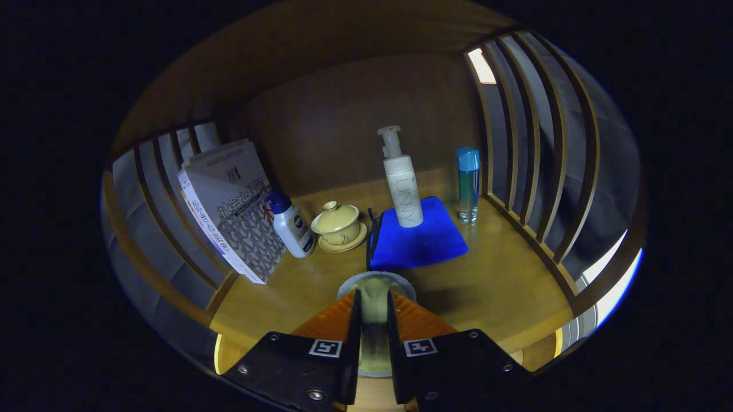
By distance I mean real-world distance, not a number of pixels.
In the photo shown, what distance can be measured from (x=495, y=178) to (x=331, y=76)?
0.378 m

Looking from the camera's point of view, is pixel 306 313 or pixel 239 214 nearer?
pixel 306 313

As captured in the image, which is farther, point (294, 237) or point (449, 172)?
point (449, 172)

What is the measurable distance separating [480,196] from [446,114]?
211 millimetres

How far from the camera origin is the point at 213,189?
193 millimetres

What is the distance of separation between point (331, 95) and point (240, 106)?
0.693ft

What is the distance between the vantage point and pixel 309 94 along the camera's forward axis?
0.261 m

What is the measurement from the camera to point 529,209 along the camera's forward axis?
0.667 feet

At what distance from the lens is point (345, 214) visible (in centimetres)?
29.3

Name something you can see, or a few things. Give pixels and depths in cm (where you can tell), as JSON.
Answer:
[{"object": "white pump bottle", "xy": [402, 194], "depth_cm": 28.1}, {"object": "wooden back panel", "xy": [343, 120], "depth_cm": 29.5}, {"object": "saucer", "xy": [345, 246], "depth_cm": 29.6}, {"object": "book", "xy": [235, 212], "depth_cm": 23.4}, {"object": "matching slatted rail", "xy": [560, 171]}, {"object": "folded blue cloth", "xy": [421, 243], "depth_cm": 26.5}]

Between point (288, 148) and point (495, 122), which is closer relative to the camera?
point (495, 122)

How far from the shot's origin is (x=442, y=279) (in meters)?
0.212

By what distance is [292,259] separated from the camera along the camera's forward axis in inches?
12.41

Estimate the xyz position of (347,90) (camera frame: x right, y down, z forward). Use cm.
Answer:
(-4.3, -24.9, 25.9)

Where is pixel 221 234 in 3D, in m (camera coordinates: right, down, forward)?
(-0.212, 0.034, 0.200)

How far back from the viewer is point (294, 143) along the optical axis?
320 mm

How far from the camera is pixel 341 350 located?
5.6cm

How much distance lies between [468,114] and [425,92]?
94 millimetres
